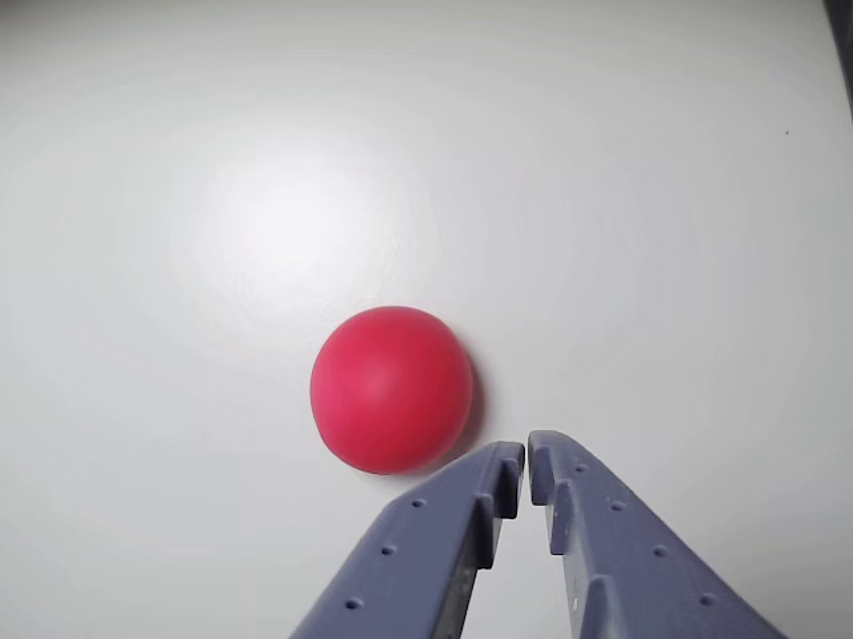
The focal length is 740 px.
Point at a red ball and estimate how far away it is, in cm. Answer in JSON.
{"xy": [393, 389], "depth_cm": 23.4}
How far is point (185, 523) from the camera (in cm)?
28.6
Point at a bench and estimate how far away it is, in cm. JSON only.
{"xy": [268, 160], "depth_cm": 30.4}
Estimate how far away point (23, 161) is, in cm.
30.2
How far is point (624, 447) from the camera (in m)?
0.294
